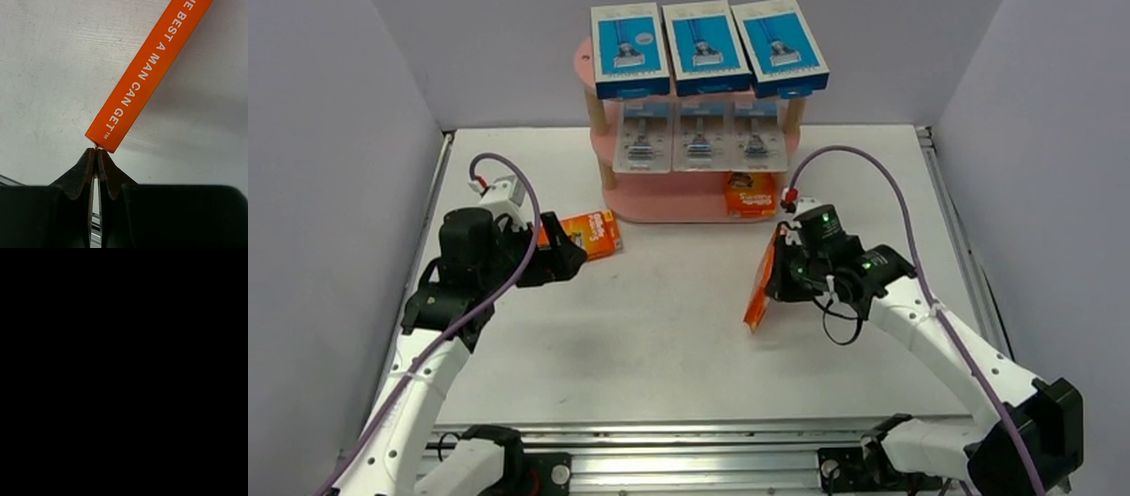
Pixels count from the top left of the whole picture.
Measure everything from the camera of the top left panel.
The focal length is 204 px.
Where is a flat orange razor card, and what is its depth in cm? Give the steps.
Pixel: (146, 77)
Edges: (133, 59), (162, 77)
Apparent span = √((162 - 133)² + (77 - 59)²) = 34 px
Actual span ≈ 2.3 cm
Distance from the camera = focal length × actual span / apparent span = 204 × 2.3 / 34 = 13.8 cm
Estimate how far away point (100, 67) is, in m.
0.279
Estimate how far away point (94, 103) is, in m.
0.292
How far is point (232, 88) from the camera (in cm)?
23.3
